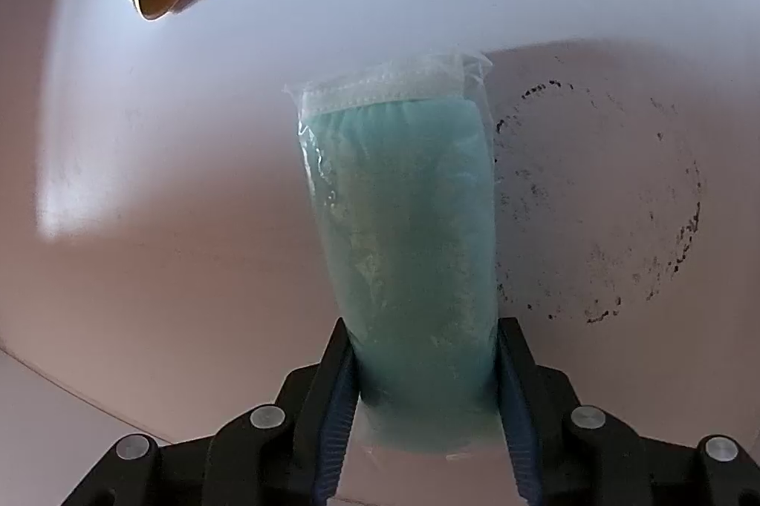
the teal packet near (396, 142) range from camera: 8.4 cm.
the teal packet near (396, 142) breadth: 3.5 cm.
